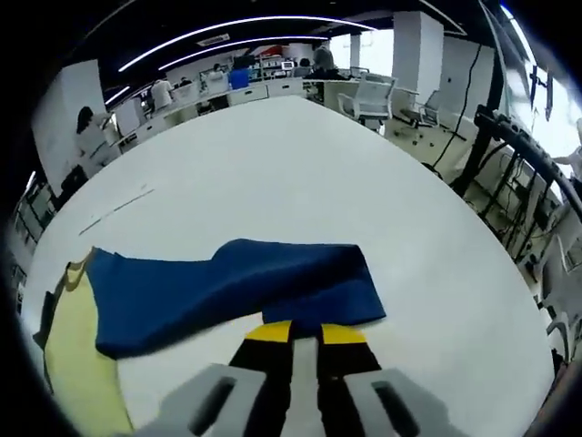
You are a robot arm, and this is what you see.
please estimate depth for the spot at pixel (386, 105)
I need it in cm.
169.3 cm

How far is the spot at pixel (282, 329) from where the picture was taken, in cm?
9.7 cm

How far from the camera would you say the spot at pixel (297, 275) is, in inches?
5.1 in

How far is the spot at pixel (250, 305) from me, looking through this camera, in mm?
128 mm

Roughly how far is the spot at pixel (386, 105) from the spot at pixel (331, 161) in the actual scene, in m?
2.190 m

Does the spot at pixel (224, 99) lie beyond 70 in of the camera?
yes

